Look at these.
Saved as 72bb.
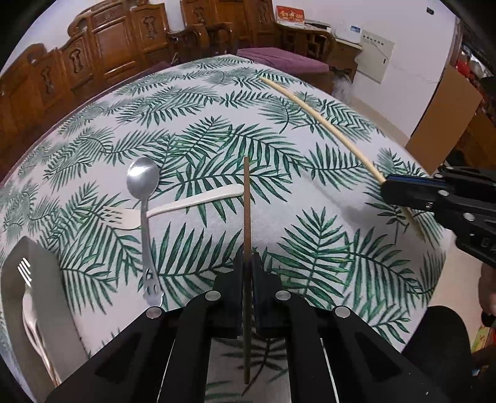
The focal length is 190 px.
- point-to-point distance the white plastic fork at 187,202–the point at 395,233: 234 mm
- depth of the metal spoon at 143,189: 183 mm
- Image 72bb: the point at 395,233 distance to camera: 171 mm
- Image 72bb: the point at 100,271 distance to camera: 142 mm
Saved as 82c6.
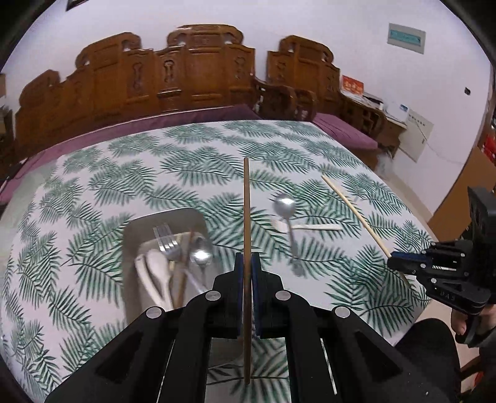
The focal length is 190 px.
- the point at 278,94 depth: 856 mm
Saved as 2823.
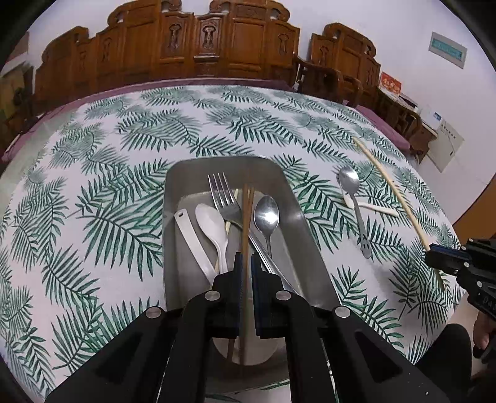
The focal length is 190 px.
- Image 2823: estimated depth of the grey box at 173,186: 191 mm
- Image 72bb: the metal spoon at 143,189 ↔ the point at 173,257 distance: 84 mm
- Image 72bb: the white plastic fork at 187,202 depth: 185 mm
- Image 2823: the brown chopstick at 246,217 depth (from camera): 204 mm
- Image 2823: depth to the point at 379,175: 341 mm
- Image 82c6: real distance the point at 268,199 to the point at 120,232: 288 mm
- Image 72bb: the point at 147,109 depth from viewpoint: 292 mm
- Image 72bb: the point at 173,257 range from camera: 156 mm
